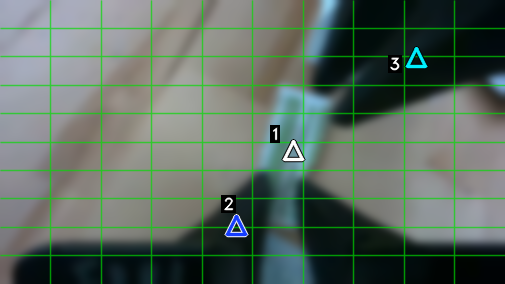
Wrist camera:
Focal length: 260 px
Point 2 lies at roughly 7 cm from the camera.
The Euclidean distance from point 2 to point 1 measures 5 cm.
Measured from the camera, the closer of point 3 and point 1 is point 3.
